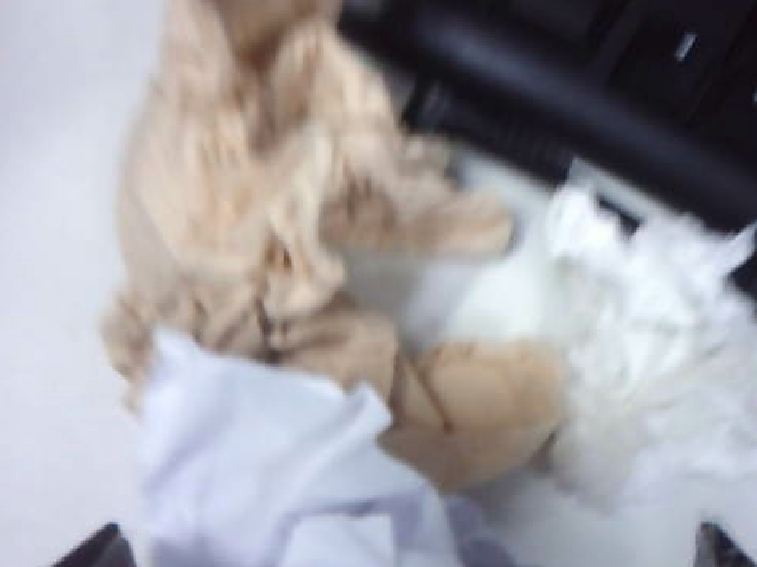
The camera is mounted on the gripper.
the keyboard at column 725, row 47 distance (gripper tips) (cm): 11.9
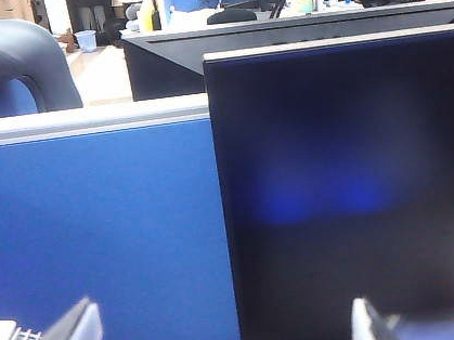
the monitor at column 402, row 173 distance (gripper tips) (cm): 43.4
